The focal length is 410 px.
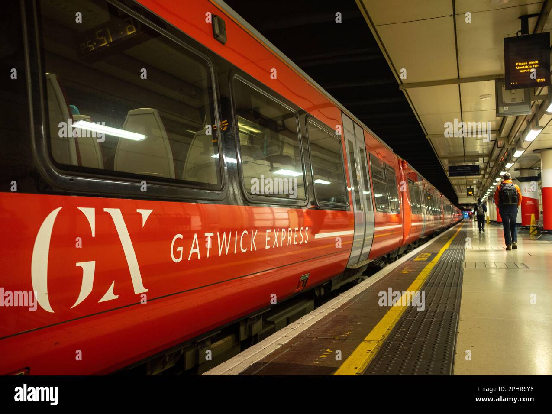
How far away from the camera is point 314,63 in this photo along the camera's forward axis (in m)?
9.66

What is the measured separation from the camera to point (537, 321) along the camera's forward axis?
3.63m

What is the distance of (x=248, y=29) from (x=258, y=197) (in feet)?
4.57

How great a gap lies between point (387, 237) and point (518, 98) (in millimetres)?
3857

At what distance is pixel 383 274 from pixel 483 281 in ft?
4.69

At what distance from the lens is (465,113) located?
12018 millimetres

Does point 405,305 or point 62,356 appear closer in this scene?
point 62,356

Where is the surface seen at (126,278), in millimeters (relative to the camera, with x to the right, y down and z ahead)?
(-700, 333, 1925)

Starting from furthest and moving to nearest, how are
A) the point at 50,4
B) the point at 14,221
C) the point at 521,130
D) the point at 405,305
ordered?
the point at 521,130 > the point at 405,305 > the point at 50,4 > the point at 14,221

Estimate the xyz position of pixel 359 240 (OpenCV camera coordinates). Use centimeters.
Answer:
(116, 47, 578)

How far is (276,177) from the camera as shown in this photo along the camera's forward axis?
11.8 ft

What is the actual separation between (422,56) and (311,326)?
6.23 meters

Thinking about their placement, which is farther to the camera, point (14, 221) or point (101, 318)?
point (101, 318)

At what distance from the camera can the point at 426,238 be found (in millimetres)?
18500

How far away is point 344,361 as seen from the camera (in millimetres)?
2768

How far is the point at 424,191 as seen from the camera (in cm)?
1579

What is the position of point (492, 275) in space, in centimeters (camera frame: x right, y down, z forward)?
(325, 102, 620)

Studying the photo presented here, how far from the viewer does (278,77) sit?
3.77 m

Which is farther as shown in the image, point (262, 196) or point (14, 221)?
point (262, 196)

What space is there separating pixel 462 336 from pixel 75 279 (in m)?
2.86

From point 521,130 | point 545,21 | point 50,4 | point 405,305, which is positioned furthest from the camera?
point 521,130

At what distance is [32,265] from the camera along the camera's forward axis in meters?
1.53

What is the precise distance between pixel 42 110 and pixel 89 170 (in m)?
0.31
